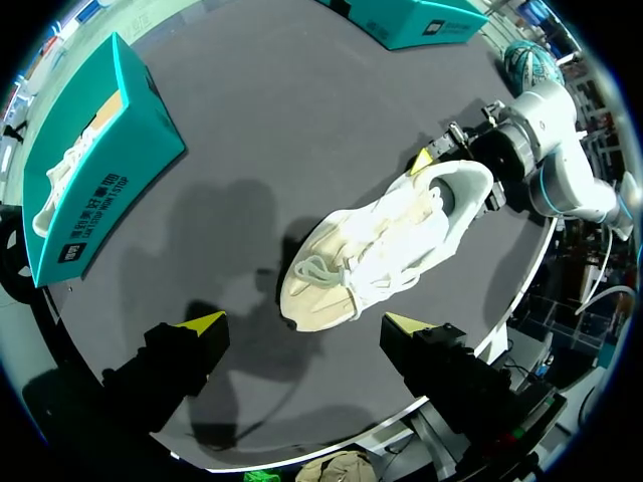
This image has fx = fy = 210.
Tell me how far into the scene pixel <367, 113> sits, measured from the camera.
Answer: 26.8 cm.
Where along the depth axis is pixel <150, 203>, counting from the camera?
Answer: 24.6 cm.
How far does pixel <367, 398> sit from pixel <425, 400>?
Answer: 16.6 cm.
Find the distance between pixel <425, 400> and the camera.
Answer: 32.0 cm.
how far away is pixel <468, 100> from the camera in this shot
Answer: 28.3 cm.
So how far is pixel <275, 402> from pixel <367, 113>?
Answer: 48.5 cm.
